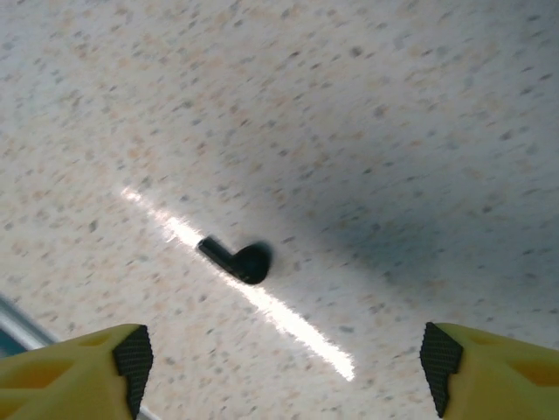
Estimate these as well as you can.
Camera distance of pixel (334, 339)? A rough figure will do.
Approx. 0.14 meters

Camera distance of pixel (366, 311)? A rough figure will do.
Approx. 0.14 meters

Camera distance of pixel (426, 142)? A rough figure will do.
Approx. 0.13 meters

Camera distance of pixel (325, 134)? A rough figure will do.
Approx. 0.13 meters

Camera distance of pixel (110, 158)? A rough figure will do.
Approx. 0.15 meters

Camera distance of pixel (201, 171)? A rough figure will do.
Approx. 0.15 meters

